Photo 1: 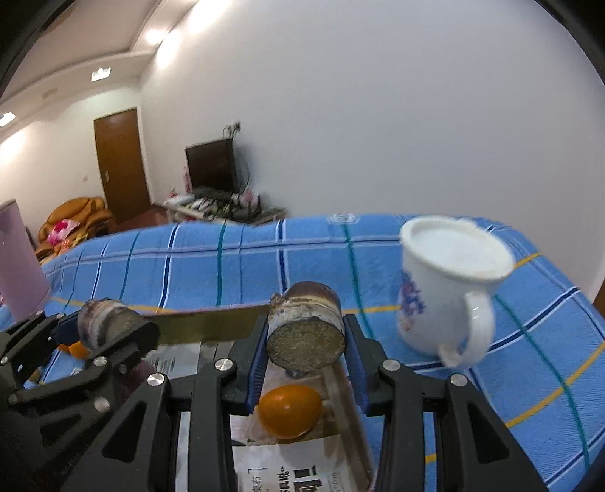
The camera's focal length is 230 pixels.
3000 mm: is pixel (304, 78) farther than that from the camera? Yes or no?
no

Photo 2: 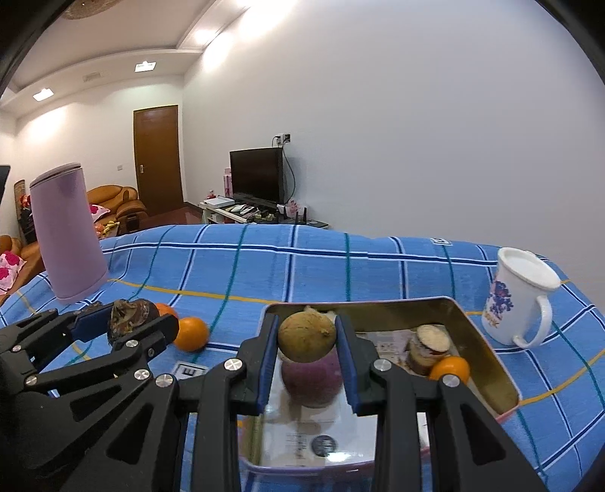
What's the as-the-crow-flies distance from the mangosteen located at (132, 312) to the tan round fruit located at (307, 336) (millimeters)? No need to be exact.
110

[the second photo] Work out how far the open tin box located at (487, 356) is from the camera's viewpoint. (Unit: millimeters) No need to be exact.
144

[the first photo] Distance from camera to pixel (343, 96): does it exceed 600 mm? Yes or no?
yes

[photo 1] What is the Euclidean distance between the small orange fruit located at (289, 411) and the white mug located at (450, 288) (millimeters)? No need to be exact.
126

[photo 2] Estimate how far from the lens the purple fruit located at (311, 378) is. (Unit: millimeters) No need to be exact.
142

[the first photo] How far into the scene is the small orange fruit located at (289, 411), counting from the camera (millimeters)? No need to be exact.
115

